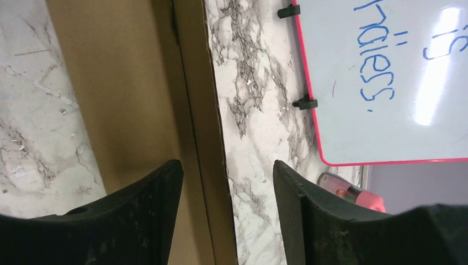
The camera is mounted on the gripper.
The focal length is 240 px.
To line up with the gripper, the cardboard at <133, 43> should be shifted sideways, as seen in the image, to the right.
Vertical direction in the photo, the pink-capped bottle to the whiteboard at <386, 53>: up.
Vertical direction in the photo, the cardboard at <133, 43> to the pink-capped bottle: down.
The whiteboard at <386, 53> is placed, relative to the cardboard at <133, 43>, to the right in this shot.
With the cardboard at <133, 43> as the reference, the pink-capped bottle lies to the right in the picture.
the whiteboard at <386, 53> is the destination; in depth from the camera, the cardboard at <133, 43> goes farther
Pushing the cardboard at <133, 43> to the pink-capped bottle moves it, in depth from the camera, farther
